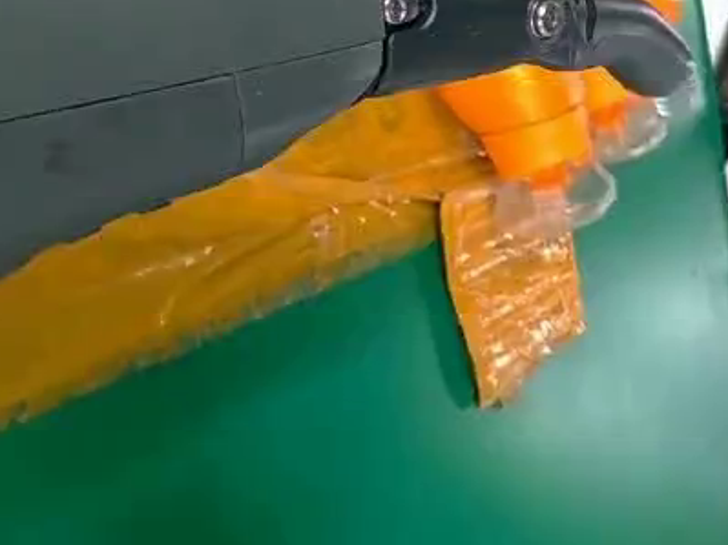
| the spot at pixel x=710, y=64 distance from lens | 65.3 centimetres |
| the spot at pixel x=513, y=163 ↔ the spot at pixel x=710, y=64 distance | 39.5 centimetres |
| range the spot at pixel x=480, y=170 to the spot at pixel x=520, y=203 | 2.6 centimetres |
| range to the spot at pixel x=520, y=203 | 38.8 centimetres |
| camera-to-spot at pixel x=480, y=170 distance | 39.3 centimetres |
